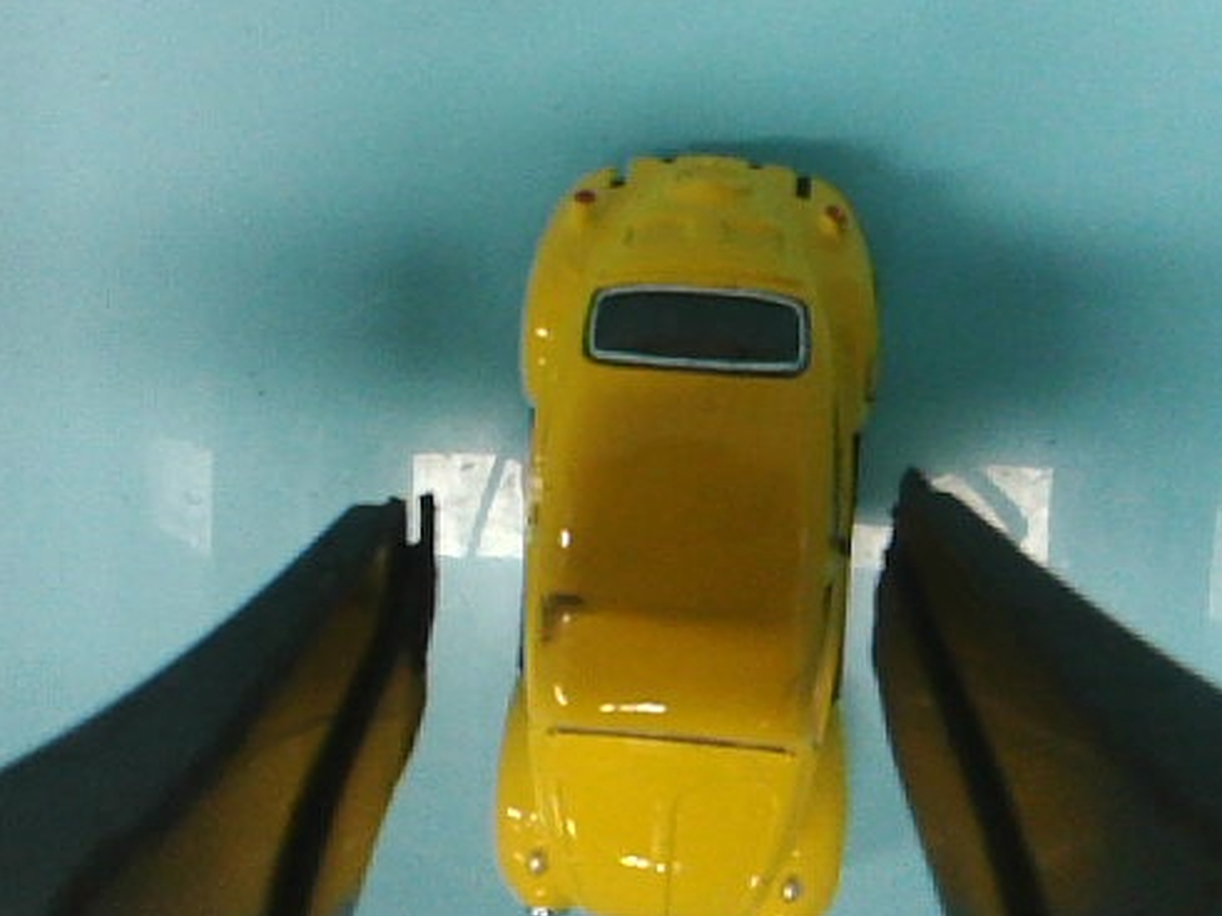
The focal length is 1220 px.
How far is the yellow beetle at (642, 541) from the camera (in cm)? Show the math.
Physical span ~ 3.8 cm
Edges: (529, 534), (847, 556)
Span in the image = sqrt((847 - 529)**2 + (556 - 534)**2) = 319 px
Distance from the camera = focal length * physical span / span in the image = 1220 * 3.8 / 319 = 14.5 cm
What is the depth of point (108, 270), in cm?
18.5
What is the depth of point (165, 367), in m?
0.19
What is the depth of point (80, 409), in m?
0.19
